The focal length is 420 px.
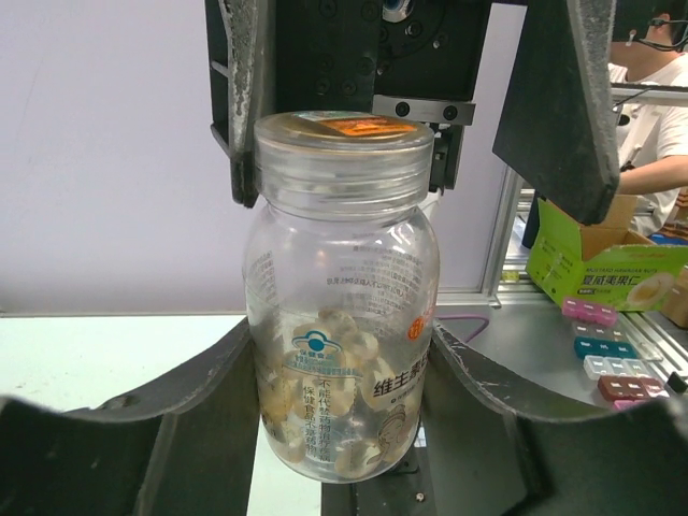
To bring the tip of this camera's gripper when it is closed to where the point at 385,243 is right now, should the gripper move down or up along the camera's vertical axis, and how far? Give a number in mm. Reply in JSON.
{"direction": "up", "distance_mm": 22}

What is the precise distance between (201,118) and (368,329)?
0.685 m

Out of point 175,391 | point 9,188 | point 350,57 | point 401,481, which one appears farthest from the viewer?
point 9,188

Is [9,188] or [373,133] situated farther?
[9,188]

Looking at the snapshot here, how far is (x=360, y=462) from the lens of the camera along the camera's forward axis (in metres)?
0.122

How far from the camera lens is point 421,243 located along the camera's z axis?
0.103 m

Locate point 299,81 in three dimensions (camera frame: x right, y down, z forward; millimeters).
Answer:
(-19, -70, 163)

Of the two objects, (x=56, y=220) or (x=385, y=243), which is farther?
(x=56, y=220)

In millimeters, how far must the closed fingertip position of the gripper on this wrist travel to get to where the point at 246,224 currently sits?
674

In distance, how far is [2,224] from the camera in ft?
2.506

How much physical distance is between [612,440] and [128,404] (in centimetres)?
7.3

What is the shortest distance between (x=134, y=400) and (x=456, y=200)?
75.9cm

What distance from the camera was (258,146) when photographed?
94 mm

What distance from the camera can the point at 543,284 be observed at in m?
0.863

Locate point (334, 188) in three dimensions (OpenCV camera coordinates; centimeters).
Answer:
(-0.3, -1.5, 8.6)

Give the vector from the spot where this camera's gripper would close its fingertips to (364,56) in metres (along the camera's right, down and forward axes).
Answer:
(0.008, -0.095, 0.009)

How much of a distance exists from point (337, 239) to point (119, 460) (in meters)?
0.057

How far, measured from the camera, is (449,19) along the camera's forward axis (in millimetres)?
164

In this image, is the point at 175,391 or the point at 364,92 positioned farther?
the point at 364,92

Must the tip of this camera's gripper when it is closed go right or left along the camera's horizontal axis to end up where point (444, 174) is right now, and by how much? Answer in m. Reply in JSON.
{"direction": "right", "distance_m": 0.046}

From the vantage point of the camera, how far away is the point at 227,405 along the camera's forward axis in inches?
3.61

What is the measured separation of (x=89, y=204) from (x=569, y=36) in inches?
32.77

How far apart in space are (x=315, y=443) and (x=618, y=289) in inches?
32.93

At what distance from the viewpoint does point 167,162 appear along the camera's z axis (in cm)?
72.4

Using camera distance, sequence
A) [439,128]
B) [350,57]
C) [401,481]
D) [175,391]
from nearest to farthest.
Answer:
[175,391]
[350,57]
[439,128]
[401,481]

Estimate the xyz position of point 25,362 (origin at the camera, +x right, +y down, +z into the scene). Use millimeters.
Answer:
(-530, 166, 683)

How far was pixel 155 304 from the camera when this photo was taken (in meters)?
0.869
